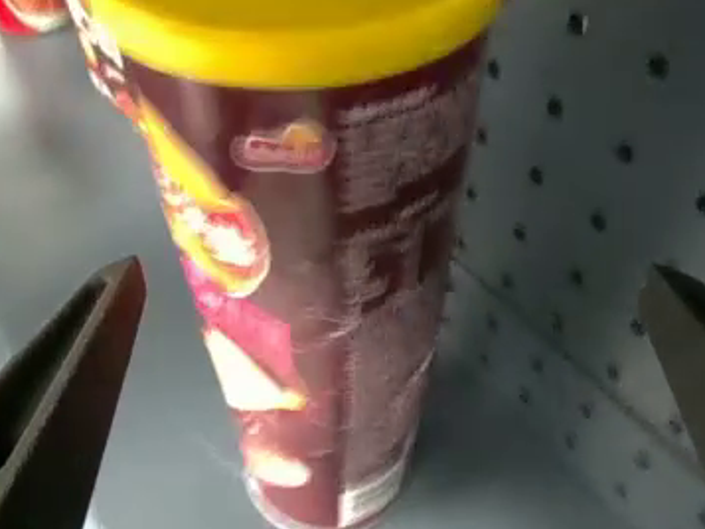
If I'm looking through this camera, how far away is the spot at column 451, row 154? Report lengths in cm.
12.0 centimetres.

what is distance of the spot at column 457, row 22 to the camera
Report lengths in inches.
3.8 inches.

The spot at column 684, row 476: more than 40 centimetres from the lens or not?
No.

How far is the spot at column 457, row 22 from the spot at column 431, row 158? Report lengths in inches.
1.0 inches.

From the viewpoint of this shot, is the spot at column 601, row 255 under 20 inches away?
Yes.

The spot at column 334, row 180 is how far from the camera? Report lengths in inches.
4.4 inches.

